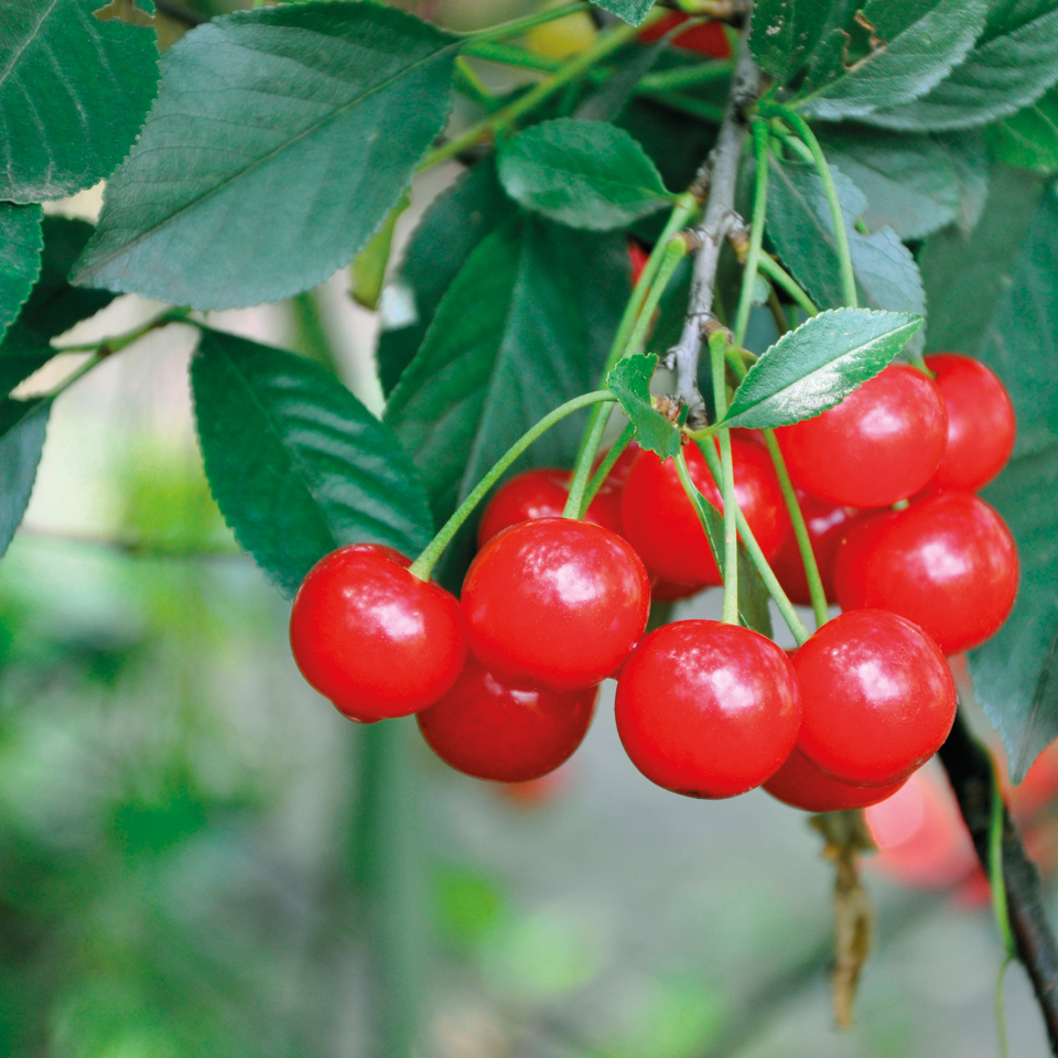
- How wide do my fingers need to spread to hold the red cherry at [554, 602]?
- 20 millimetres
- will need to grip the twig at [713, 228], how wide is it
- 4 millimetres
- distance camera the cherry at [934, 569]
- 169 millimetres
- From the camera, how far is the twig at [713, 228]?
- 172 millimetres
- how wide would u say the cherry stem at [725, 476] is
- 2 millimetres
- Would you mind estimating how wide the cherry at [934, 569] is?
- 21 millimetres
